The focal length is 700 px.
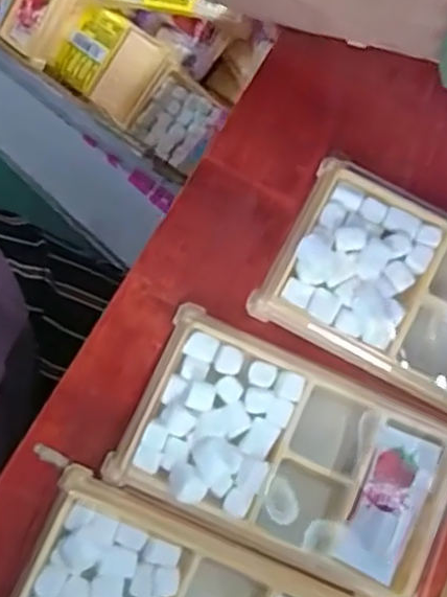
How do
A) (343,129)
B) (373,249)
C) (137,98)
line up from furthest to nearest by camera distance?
(137,98)
(343,129)
(373,249)

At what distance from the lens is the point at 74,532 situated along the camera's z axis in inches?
11.16

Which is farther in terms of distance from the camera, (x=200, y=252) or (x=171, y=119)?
(x=171, y=119)

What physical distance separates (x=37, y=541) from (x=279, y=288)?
0.145 m

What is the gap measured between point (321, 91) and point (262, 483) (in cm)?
18.2

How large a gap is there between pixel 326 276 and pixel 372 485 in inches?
3.50

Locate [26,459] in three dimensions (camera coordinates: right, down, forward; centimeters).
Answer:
(-8.2, 6.7, 30.3)

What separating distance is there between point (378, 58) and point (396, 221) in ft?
0.274

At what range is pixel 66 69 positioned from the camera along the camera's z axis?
55.0 cm

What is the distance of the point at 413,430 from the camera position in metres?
0.293

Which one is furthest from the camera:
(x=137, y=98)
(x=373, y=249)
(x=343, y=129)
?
(x=137, y=98)

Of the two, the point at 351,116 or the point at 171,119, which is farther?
the point at 171,119

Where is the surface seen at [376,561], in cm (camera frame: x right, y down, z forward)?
(6.1, 10.5, 28.2)

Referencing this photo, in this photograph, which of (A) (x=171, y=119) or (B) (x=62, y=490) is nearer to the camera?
(B) (x=62, y=490)

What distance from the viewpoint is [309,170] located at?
320mm

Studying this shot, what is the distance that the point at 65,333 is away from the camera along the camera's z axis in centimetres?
49.0

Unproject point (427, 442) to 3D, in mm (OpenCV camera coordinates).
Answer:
(85, 60, 291)

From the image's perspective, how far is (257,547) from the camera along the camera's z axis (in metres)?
0.292

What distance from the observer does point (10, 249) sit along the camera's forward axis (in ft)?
1.652

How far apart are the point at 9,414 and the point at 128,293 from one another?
6.54 inches

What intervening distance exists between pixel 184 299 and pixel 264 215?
0.052 metres

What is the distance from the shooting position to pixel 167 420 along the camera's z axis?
29.0 centimetres

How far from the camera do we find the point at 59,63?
548 millimetres
